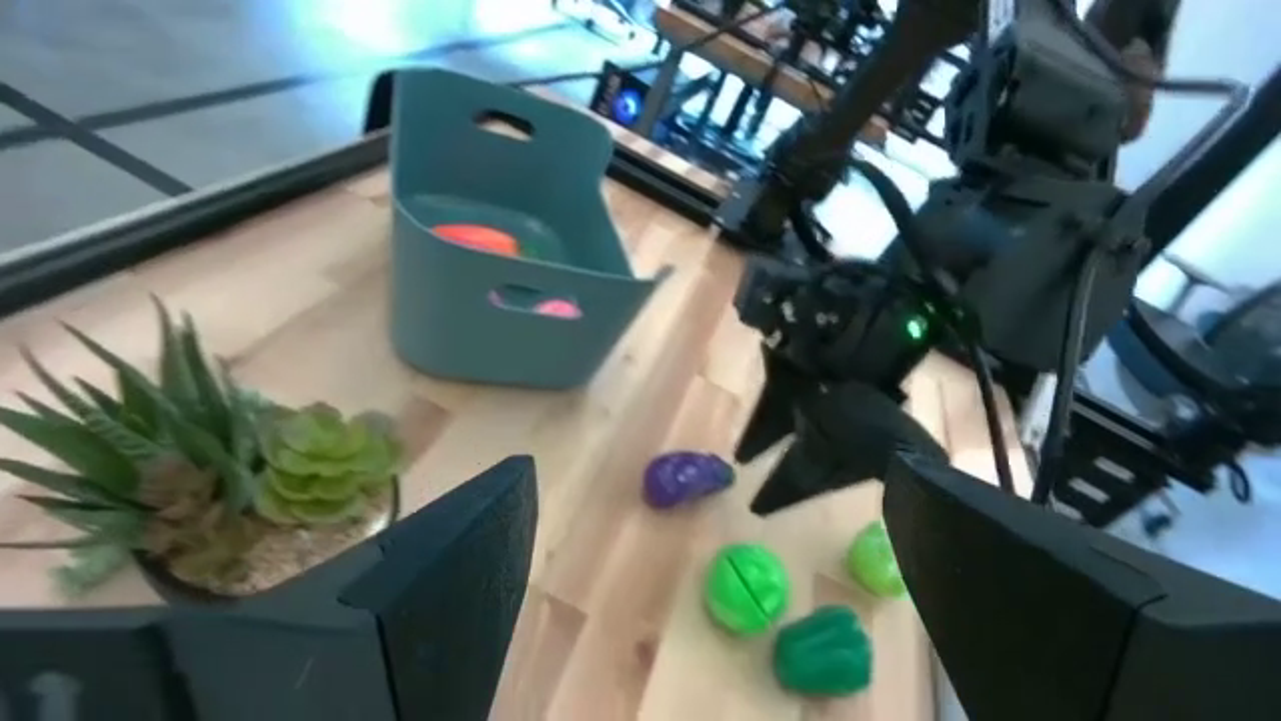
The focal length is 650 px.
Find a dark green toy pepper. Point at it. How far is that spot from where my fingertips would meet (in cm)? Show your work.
Where the fingertips would meet: pixel (706, 480), depth ≈ 11.0 cm
Dark green toy pepper: pixel (821, 643), depth ≈ 36.4 cm
Forward = object depth − fingertip depth = 36.4 − 11.0 = 25.4 cm
Right of the fingertips ≈ 8.8 cm
Down from the fingertips ≈ 13.6 cm
Straight-line distance = √(forward² + right² + down²) = √(25.4² + 8.8² + 13.6²) = 30.1 cm
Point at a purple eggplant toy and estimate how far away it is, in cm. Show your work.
Location: (687, 473)
Opposite edges: (678, 451), (693, 499)
Apparent size = √((693 − 678)² + (499 − 451)²) = 50 px
True size ≈ 3.3 cm
Depth = focal length × true size ÷ apparent size = 650 × 3.3 ÷ 50 = 42.9 cm
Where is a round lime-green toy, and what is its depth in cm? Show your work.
Location: (749, 587)
Opposite edges: (747, 545), (747, 635)
Apparent size = 635 − 545 = 90 px
True size ≈ 5.0 cm
Depth = focal length × true size ÷ apparent size = 650 × 5.0 ÷ 90 = 36.1 cm
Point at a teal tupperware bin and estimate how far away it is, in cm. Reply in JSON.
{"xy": [509, 321], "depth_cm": 41.2}
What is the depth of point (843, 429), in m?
0.30
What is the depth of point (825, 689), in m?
0.36
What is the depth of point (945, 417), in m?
0.70
